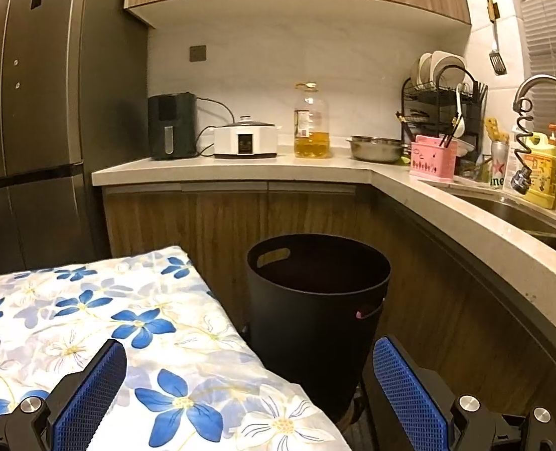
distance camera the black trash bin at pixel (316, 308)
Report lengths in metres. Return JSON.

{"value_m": 0.363}

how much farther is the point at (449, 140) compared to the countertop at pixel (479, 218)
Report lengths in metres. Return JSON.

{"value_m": 0.389}

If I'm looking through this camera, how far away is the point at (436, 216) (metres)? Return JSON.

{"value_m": 0.516}

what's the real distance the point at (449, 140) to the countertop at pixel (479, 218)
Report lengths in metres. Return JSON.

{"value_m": 0.504}

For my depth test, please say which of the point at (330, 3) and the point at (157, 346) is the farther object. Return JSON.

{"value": "point at (330, 3)"}

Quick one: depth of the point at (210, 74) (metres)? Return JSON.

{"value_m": 1.391}

